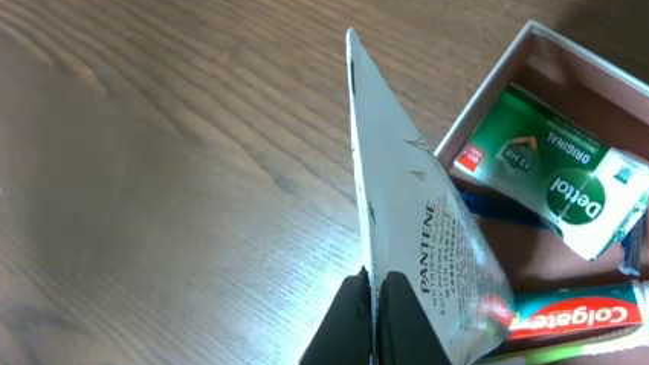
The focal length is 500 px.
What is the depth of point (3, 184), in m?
0.42
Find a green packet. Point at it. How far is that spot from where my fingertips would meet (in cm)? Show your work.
Where the fingertips would meet: pixel (373, 312), depth ≈ 9.5 cm
Green packet: pixel (533, 156), depth ≈ 25.2 cm
Forward = object depth − fingertip depth = 25.2 − 9.5 = 15.7 cm
Right of the fingertips ≈ 8.1 cm
Down from the fingertips ≈ -2.2 cm
Distance = √(forward² + right² + down²) = √(15.7² + 8.1² + (-2.2)²) = 17.8 cm
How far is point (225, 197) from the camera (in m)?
0.35
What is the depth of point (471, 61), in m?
0.30
